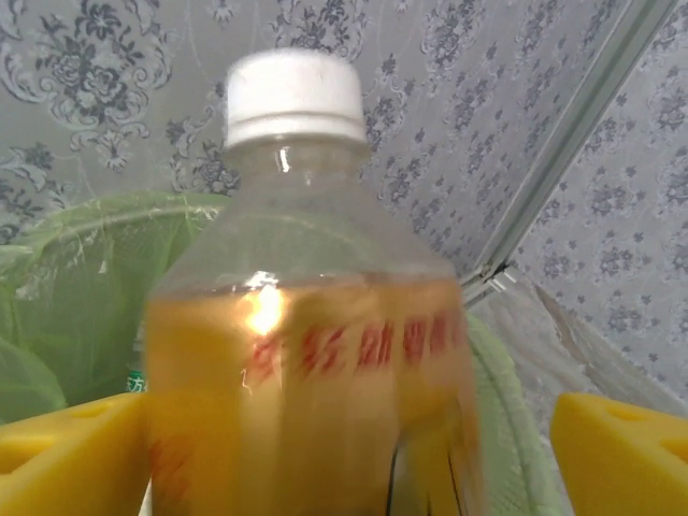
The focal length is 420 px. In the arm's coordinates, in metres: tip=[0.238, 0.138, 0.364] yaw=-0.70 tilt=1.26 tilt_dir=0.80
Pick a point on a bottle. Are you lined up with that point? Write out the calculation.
Bottle: pixel (312, 392)
Spot straight below the gripper: (355, 417)
Offset right in the picture ≈ -0.013 m
Offset up in the picture ≈ -0.010 m (as if seen from straight overhead; perspective puts the point's pixel above the landing spot)
Picture right, in the arm's axes = (cos(yaw), sin(yaw)) = (cos(-0.70), sin(-0.70)) = (0.765, -0.644)
Picture up, in the arm's axes = (-sin(yaw), cos(yaw)) = (0.644, 0.765)
Move = offset right × picture right + offset up × picture up = -0.013 × (0.765, -0.644) + (-0.010) × (0.644, 0.765) = (-0.016, 0.001) m
Goal = tip + move = (0.238, 0.138) + (-0.016, 0.001) = (0.222, 0.139) m
Length of the move = √((-0.016)² + 0.001²) = 0.016 m
Lined up (within 0.02 m)? 0.016 < 0.02, so yes
